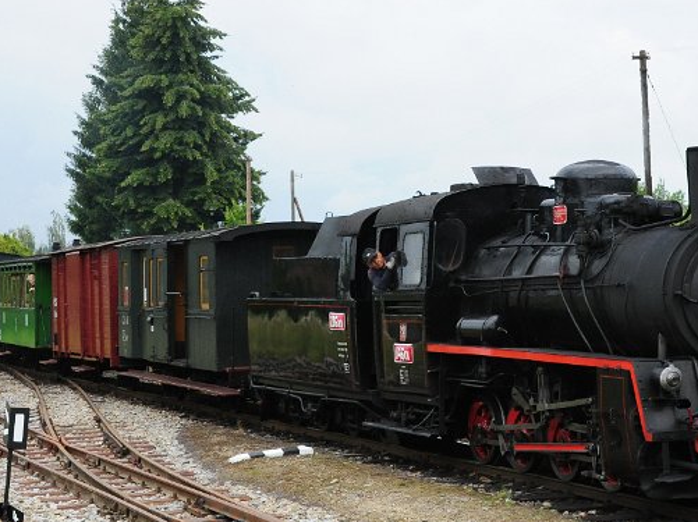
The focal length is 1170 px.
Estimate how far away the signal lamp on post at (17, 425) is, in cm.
864.8
